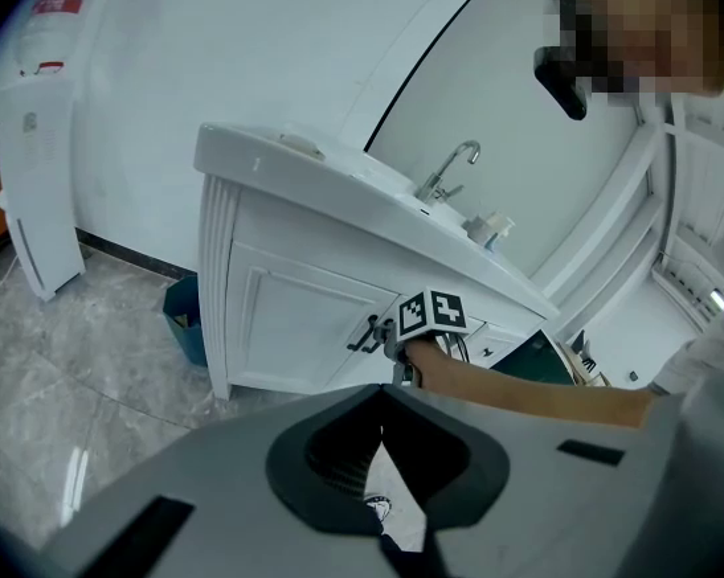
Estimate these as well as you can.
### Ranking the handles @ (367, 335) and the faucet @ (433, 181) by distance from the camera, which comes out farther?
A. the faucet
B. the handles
A

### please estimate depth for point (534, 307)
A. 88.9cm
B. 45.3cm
B

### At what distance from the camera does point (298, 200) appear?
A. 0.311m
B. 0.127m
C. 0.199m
C

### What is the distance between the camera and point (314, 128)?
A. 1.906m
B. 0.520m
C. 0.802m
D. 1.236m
B

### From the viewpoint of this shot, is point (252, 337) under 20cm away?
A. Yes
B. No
B

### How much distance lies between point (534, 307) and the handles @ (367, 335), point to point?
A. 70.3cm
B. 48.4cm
B

